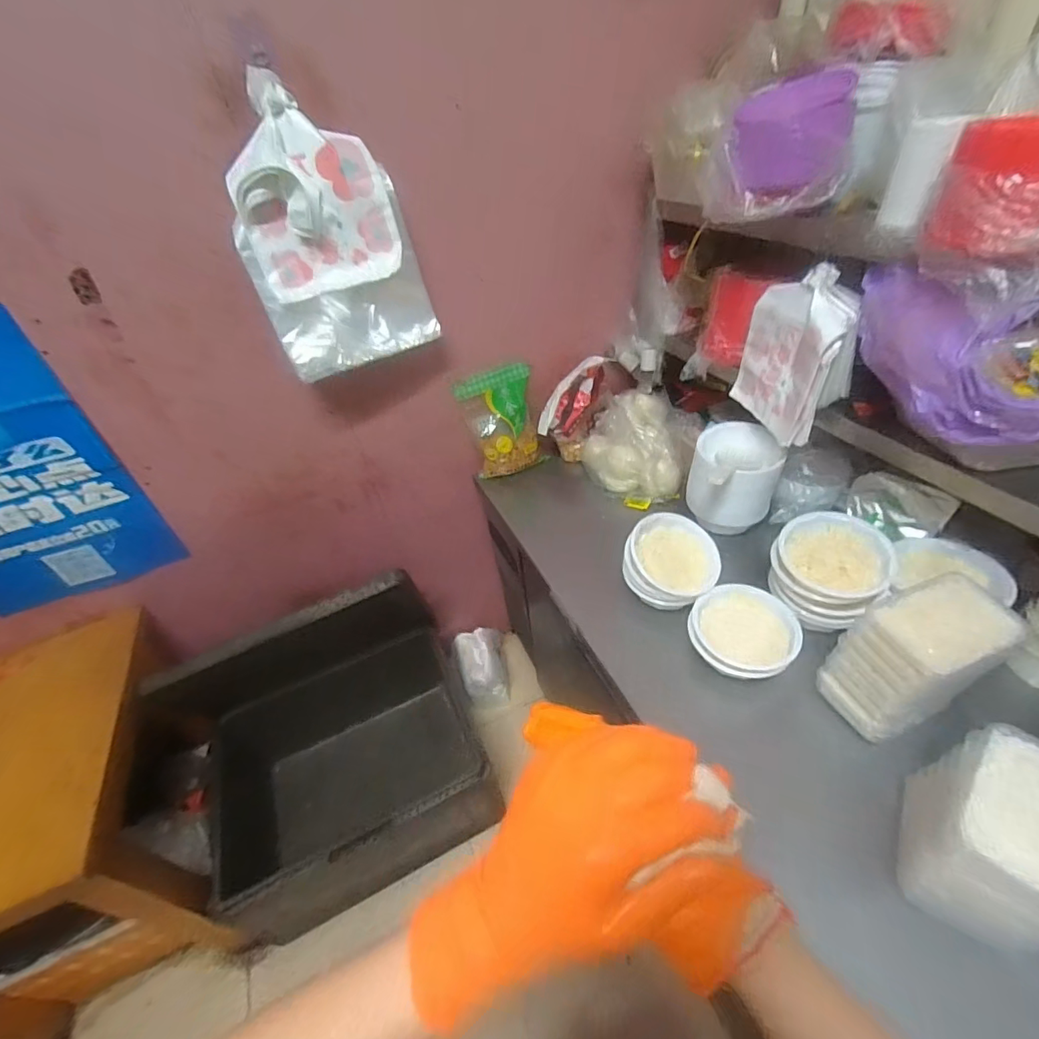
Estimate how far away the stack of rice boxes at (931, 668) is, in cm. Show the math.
Opposite edges: (837, 713), (988, 592)
Real size ≈ 27.7 cm
Size in pixels = √((988 - 837)² + (713 - 592)²) = 193 px
Focal length ≈ 480 px
Depth = focal length · real size / size in pixels = 480 · 27.7 / 193 = 68.9 cm
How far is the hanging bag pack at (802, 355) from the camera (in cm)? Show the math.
Opposite edges: (833, 265), (781, 447)
Real size ≈ 34.2 cm
Size in pixels = √((833 - 781)² + (447 - 265)²) = 189 px
Depth = focal length · real size / size in pixels = 480 · 34.2 / 189 = 86.9 cm
